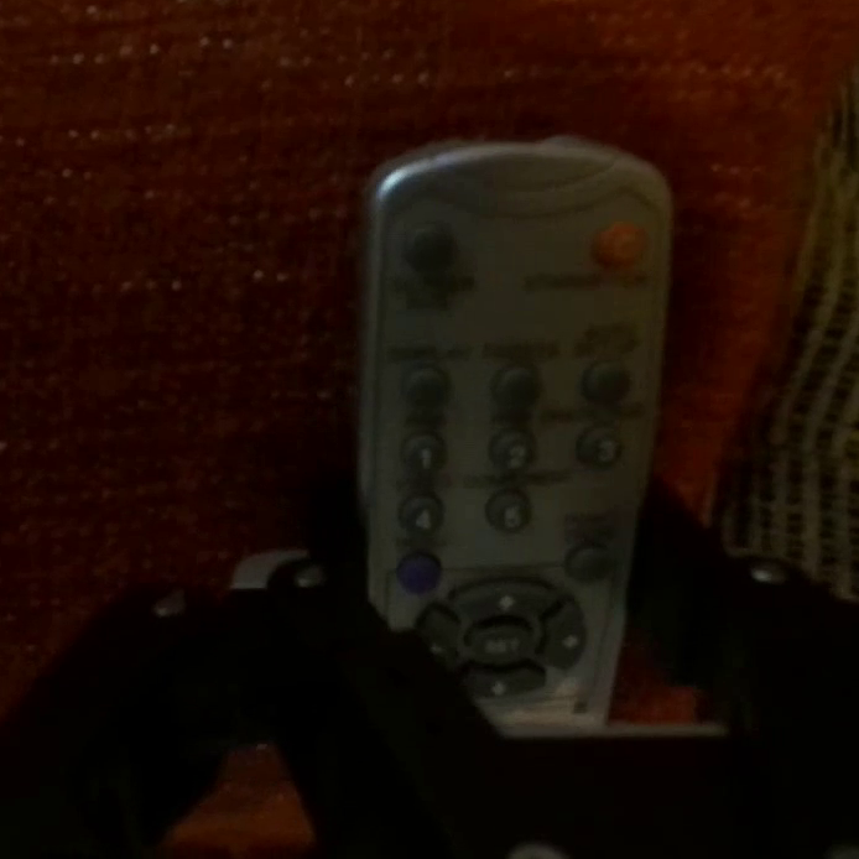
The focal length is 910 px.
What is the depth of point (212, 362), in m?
0.154
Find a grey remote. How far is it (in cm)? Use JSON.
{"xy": [517, 229], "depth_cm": 13.3}
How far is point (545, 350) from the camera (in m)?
0.139
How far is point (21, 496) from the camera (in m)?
0.160
